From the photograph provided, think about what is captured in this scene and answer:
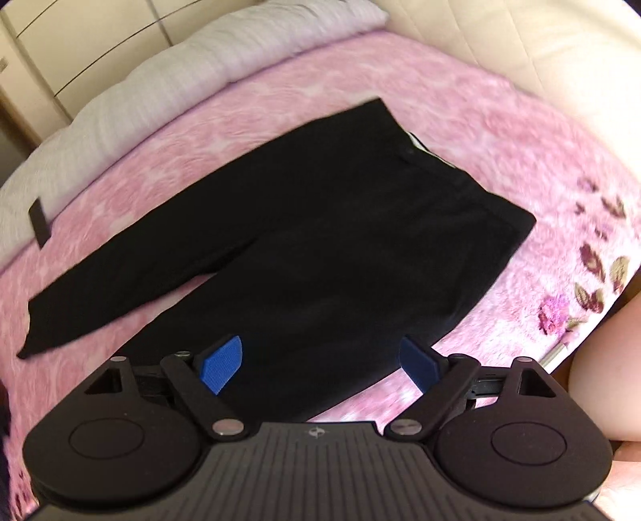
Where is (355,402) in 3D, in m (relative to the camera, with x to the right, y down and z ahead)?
(0.034, 0.134, 0.293)

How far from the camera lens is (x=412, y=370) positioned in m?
0.120

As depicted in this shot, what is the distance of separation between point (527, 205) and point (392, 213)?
21.2 cm

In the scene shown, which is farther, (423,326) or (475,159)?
(475,159)

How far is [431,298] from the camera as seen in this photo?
313 mm

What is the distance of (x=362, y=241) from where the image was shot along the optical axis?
36.5 cm

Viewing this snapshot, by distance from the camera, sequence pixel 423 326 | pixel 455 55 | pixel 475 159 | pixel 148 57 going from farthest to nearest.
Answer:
pixel 148 57, pixel 455 55, pixel 475 159, pixel 423 326

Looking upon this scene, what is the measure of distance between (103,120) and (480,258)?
99.8cm

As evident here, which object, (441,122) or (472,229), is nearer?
(472,229)

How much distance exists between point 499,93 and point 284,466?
732 millimetres

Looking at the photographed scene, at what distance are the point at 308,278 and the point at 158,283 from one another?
268 mm

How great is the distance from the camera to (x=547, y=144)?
39.6 cm

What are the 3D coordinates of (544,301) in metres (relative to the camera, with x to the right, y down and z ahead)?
(0.272, 0.032, 0.293)

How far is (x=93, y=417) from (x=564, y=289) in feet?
1.429

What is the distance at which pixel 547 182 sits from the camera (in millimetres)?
364

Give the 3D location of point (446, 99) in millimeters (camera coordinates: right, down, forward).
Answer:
(256, -362, 504)

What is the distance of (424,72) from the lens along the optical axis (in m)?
0.567

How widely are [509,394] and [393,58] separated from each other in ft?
2.735

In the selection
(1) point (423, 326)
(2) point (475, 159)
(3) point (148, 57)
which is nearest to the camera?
(1) point (423, 326)

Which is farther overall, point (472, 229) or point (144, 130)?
point (144, 130)

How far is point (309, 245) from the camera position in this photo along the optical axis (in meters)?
0.379

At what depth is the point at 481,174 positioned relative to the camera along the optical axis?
406 mm

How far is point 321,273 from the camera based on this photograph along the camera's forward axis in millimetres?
357
